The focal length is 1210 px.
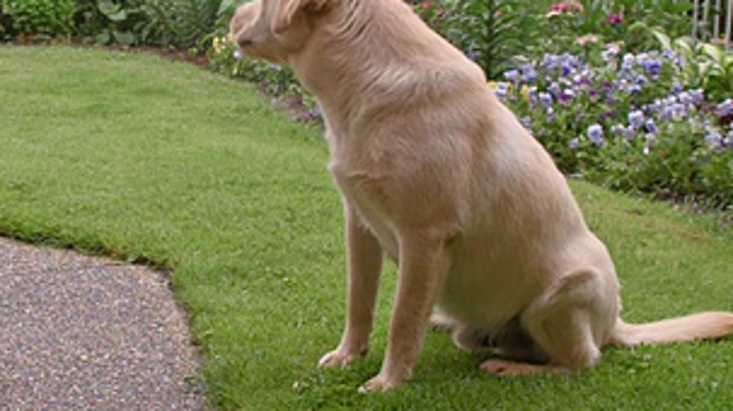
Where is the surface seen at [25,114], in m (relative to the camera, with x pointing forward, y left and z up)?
(8.74, 2.52, 0.66)

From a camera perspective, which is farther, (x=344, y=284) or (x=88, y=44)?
(x=88, y=44)

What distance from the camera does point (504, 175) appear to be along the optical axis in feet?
11.6

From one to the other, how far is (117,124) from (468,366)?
202 inches

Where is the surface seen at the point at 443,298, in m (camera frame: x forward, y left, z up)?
(3.71, -0.23, -0.28)

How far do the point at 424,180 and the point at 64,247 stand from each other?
8.15 feet

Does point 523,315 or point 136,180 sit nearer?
point 523,315

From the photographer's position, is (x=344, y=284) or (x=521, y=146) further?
(x=344, y=284)

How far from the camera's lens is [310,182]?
6.65m

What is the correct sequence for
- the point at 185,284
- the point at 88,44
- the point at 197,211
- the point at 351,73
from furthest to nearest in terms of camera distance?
the point at 88,44 → the point at 197,211 → the point at 185,284 → the point at 351,73

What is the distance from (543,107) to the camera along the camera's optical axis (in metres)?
7.57

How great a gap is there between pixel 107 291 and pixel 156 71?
738cm

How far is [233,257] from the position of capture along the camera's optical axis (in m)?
5.03

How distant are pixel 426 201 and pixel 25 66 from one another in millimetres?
9342

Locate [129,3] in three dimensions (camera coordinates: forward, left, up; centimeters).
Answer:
(1499, 300, 255)

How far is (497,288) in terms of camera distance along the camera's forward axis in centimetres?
363

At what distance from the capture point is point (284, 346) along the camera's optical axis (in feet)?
13.1

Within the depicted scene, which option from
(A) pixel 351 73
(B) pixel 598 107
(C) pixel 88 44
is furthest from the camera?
(C) pixel 88 44

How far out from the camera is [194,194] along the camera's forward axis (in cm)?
622

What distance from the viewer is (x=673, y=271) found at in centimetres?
524

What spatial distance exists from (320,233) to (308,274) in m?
0.68

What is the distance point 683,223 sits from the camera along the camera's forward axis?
6.15 m

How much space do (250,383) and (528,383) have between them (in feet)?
2.71
